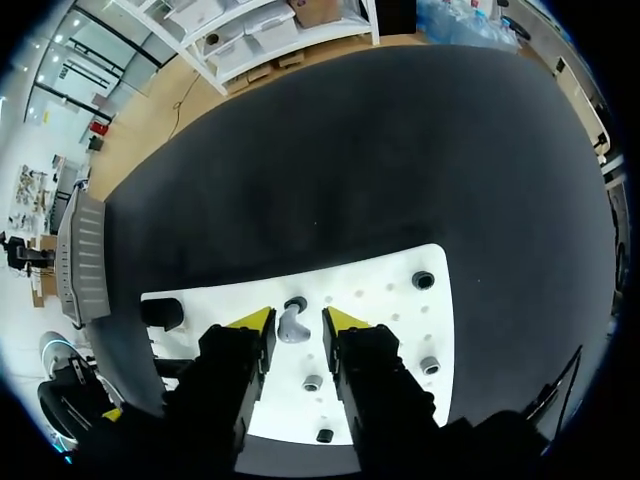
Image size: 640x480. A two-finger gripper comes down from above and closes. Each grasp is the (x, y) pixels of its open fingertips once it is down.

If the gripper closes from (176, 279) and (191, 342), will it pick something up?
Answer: No

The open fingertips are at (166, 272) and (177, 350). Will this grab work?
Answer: Yes

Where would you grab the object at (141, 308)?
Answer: [[162, 286], [170, 335]]

